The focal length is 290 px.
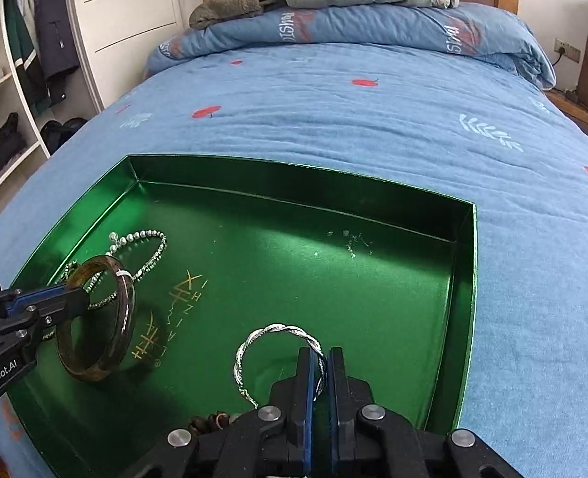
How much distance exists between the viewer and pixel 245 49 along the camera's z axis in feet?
2.91

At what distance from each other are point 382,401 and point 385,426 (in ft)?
0.17

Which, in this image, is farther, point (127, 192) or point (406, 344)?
point (127, 192)

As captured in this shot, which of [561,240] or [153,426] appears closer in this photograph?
[153,426]

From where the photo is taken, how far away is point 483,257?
157 millimetres

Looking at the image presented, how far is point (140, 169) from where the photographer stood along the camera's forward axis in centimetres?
25.2

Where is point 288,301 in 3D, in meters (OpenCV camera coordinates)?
(-0.003, 0.033, 0.150)

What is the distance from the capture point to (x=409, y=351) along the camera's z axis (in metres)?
0.12

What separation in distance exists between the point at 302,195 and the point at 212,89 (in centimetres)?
43.4

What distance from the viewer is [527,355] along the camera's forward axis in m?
0.11

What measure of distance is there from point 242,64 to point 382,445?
0.80 m

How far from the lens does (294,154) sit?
267 mm

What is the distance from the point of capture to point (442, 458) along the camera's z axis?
0.170 feet

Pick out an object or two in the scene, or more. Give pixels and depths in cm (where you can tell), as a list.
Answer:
- shiny green tray [466, 288]: 11.5 cm
- amber bangle [125, 315]
- brown bead bracelet [210, 422]
- silver bead chain [143, 234]
- twisted silver bangle [261, 336]

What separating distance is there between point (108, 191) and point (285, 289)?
0.21 metres

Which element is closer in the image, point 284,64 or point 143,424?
point 143,424

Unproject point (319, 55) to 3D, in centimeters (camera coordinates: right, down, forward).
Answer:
(5.3, -47.1, 63.3)

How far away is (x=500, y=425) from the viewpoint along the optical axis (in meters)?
0.09
